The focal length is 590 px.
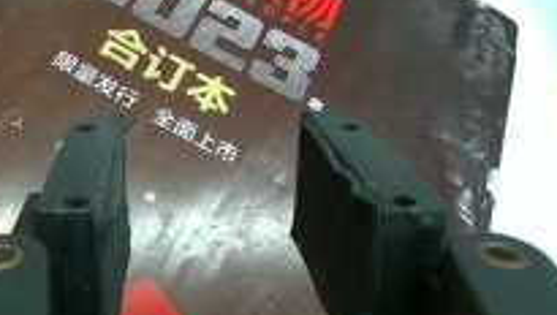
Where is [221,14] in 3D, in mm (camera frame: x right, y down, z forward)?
(-18, -44, 178)

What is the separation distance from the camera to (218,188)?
0.505ft

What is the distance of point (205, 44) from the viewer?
171mm

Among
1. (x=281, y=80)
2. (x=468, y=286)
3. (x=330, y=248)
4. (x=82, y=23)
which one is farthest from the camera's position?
(x=281, y=80)

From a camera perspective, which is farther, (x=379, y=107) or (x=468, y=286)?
(x=379, y=107)

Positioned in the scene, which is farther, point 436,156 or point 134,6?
point 436,156

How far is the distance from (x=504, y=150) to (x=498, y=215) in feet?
0.08

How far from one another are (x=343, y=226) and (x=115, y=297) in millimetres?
34

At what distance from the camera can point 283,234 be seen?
156mm

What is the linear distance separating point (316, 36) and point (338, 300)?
0.387 feet

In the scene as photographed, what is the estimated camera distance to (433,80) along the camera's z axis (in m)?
0.20

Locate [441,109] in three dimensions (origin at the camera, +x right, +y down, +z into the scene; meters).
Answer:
(0.050, -0.015, 0.198)

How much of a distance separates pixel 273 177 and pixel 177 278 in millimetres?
39

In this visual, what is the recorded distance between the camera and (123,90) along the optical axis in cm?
15.4

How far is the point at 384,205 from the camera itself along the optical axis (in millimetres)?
75

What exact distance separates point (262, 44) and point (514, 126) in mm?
88

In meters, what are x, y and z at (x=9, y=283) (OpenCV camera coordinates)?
(-0.029, 0.014, 0.062)

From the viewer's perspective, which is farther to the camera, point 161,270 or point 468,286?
point 161,270

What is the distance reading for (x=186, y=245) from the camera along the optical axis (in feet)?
0.47

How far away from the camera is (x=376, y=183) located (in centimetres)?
8.0

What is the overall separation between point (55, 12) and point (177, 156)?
54 millimetres

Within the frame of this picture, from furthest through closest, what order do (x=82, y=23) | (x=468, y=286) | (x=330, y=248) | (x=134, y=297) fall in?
(x=82, y=23)
(x=134, y=297)
(x=330, y=248)
(x=468, y=286)

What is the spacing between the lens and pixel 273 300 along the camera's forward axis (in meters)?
0.15
